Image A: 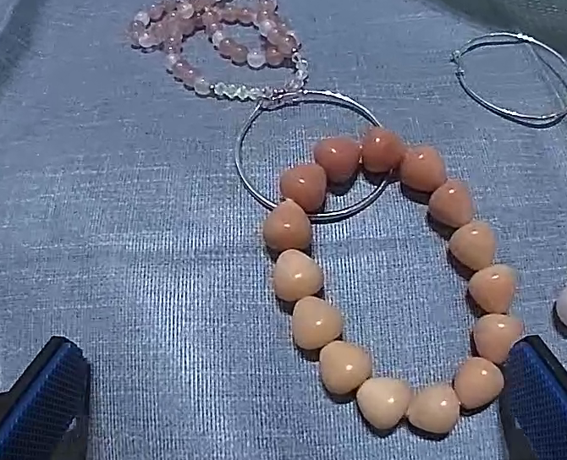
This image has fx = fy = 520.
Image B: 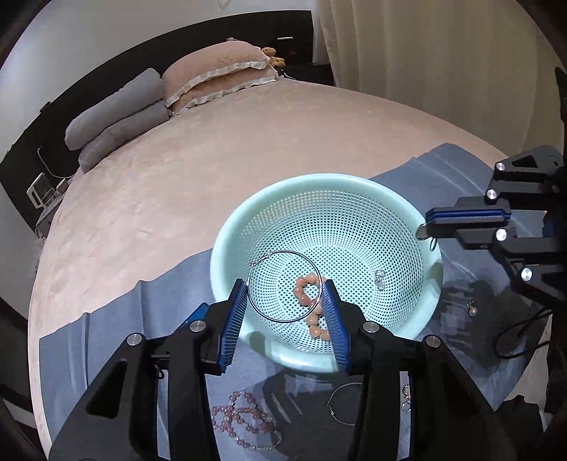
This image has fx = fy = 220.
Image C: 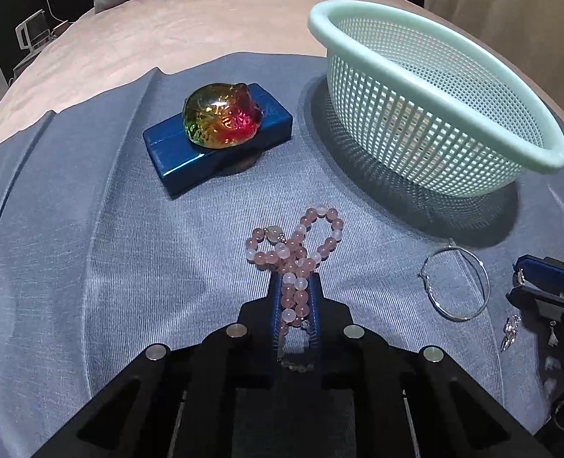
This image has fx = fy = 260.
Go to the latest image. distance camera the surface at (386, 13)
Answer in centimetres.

It's 16.3 cm away.

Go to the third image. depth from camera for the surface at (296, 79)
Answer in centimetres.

It's roughly 20.2 cm from the lens.

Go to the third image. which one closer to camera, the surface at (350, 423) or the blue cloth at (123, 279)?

the surface at (350, 423)

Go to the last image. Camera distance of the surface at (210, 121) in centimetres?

Around 12.6 cm.

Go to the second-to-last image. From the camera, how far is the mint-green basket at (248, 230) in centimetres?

The camera is 22.7 cm from the mint-green basket at (248, 230).

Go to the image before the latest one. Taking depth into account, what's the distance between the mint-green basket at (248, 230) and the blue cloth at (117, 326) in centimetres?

About 24.0 cm.

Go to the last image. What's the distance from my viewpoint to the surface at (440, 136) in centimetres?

I'd say 9.6 cm.

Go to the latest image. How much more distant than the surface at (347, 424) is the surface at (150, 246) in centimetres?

Around 3.7 cm deeper.

